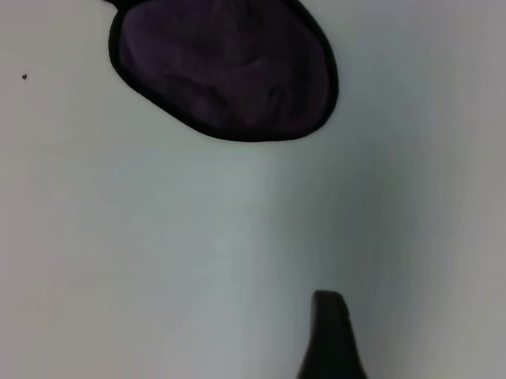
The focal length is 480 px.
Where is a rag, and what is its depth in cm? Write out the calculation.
Pixel: (224, 71)
Edges: (116, 71), (336, 71)
Size in pixels = 336 - 116 = 220 px
Physical size ≈ 16.1 cm
Distance from the camera = focal length × physical size / size in pixels = 480 × 16.1 / 220 = 35.1 cm
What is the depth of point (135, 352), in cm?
36.0
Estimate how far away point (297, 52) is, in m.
0.342
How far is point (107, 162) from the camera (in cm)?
35.9
